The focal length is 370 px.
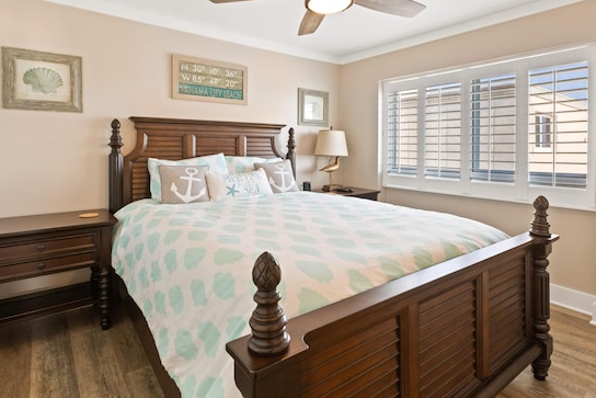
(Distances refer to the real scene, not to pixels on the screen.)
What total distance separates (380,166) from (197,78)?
2231mm

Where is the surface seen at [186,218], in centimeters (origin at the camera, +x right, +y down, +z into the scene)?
(-66, 12, 218)

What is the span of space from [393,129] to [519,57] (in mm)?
1391

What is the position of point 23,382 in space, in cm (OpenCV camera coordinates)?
(-148, 98, 195)

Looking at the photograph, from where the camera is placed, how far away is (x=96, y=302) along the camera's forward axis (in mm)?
2598

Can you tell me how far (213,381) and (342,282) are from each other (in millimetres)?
533

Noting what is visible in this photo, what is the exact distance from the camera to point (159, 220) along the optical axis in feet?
7.28

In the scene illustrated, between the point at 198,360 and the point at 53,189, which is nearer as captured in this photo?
the point at 198,360

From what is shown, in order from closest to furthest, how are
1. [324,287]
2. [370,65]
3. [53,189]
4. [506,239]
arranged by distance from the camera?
[324,287] → [506,239] → [53,189] → [370,65]

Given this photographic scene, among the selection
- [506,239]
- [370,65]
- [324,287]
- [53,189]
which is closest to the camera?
[324,287]

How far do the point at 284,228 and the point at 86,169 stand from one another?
1.96m

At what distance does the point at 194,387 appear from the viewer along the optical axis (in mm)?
1246

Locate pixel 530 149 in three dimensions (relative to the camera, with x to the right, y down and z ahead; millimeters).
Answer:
(1939, -412, 3066)

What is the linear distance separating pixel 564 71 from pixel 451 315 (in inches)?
96.9

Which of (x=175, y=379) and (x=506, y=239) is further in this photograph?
(x=506, y=239)

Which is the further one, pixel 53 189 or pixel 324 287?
pixel 53 189

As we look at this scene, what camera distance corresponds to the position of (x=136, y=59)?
10.2 feet

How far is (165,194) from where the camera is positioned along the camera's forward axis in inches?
110

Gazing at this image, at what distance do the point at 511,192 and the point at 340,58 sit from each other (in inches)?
101

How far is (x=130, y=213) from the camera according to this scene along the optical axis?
261 cm

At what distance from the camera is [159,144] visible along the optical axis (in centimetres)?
322

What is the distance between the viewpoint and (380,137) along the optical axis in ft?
14.0

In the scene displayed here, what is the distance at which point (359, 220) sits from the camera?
7.19 ft
